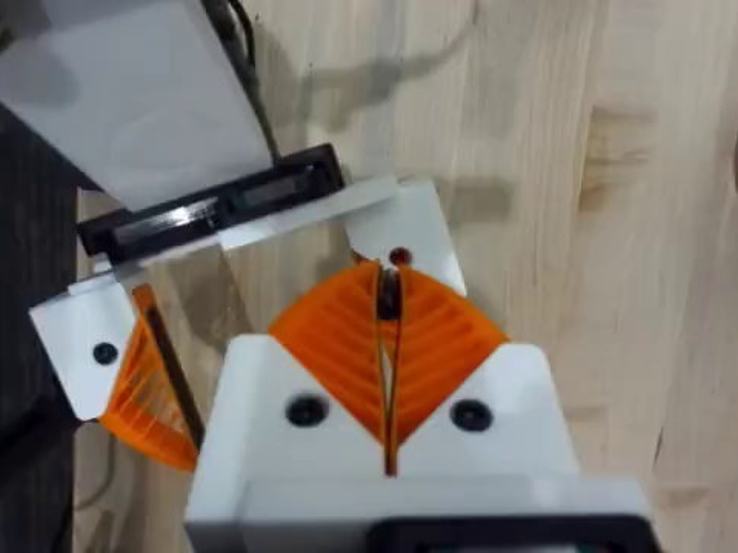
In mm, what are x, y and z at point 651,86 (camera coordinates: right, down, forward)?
(201, -135, 396)

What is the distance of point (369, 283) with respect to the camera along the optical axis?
0.601 ft

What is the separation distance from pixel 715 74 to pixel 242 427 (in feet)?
1.39

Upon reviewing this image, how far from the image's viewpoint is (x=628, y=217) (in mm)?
411

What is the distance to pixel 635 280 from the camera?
418mm

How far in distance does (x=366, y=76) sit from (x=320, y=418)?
31.1cm

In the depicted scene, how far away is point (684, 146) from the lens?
15.89 inches

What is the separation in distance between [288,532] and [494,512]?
38 mm

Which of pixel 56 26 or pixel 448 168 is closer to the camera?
pixel 56 26

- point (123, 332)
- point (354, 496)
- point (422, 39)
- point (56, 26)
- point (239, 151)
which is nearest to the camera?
point (354, 496)

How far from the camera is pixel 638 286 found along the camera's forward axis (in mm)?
419

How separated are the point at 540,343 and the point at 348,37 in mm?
262

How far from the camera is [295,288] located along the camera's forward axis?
0.41 m

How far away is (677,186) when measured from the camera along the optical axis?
408 millimetres

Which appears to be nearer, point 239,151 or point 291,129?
point 239,151

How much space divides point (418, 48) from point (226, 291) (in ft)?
0.72

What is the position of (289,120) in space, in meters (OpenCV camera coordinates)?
(-0.056, -0.110, 0.394)

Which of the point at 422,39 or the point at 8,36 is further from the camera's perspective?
the point at 422,39

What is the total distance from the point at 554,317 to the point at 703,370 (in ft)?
0.41

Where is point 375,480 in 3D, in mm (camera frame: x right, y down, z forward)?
(1, 40, 110)

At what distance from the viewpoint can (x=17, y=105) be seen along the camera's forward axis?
143 millimetres

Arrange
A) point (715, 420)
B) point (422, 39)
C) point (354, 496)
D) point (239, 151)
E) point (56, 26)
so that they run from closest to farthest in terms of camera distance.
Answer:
point (354, 496) < point (56, 26) < point (239, 151) < point (422, 39) < point (715, 420)

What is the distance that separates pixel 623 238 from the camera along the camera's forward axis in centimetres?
41.3
